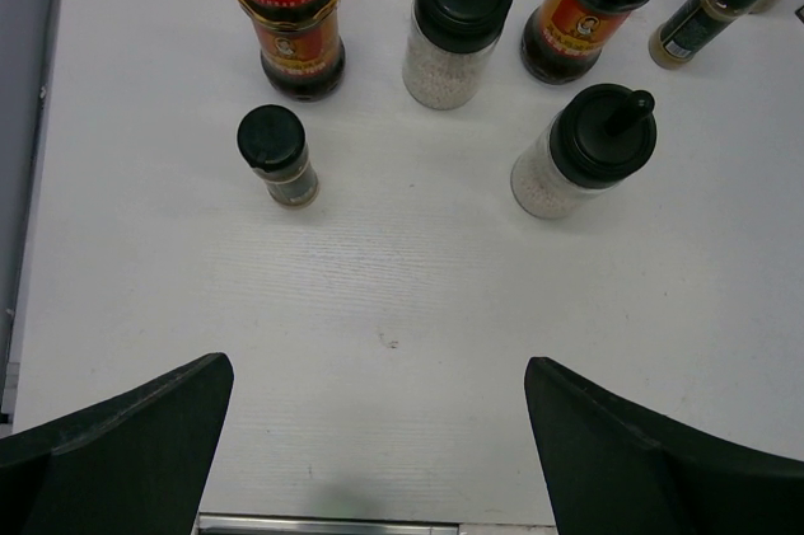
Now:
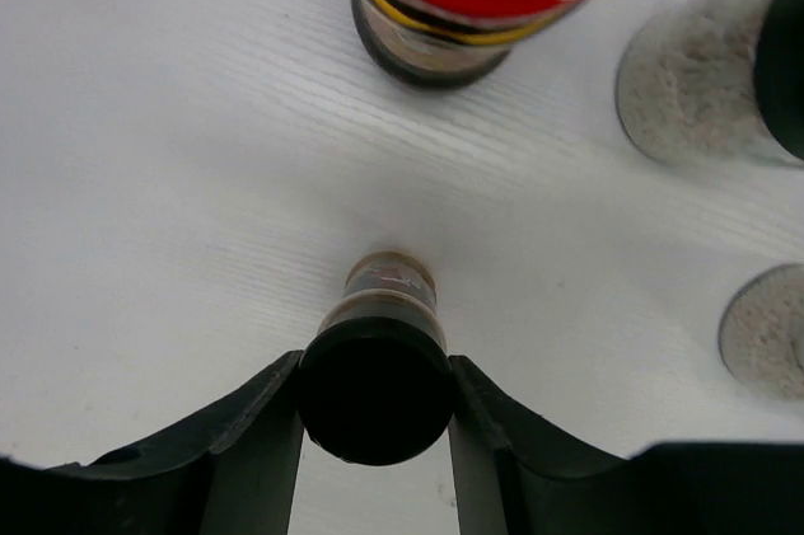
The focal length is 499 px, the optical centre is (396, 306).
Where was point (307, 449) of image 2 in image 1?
[284, 324]
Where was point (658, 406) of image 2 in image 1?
[495, 247]
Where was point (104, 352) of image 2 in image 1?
[148, 285]
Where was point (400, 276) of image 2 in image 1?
[307, 166]
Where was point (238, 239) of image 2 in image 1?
[222, 199]
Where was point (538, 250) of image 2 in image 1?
[392, 170]
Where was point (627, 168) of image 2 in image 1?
[425, 118]
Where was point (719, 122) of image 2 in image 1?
[426, 58]
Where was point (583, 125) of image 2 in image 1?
[395, 103]
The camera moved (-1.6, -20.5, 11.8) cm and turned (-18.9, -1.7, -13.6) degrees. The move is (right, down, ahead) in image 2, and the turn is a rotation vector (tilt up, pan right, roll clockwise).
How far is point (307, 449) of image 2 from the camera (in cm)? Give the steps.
Match in image 1: (284, 324)
Lens distortion: small
Corrected for the turn = (284, 324) rotated by (18.9, 1.7, 13.6) degrees = (313, 130)
Shift in y = 130 − 449 = -319 px
Pixels from centre = 130 − 306 = -176 px
Depth = (focal length × move down − pixels from centre × move ahead) ÷ shift = (499 × (-20.5) − (-176) × 11.8) ÷ (-319) = (-10229.5 − (-2076.8)) ÷ (-319) = -8152.7 ÷ (-319) = 25.6 cm
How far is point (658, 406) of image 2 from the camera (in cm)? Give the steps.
Match in image 1: (495, 247)
Lens distortion: small
Corrected for the turn = (495, 247) rotated by (18.9, 1.7, 13.6) degrees = (553, 98)
Shift in y = 98 − 406 = -308 px
Pixels from centre = 98 − 306 = -208 px
Depth = (focal length × move down − pixels from centre × move ahead) ÷ shift = (499 × (-20.5) − (-208) × 11.8) ÷ (-308) = (-10229.5 − (-2454.4)) ÷ (-308) = -7775.1 ÷ (-308) = 25.2 cm
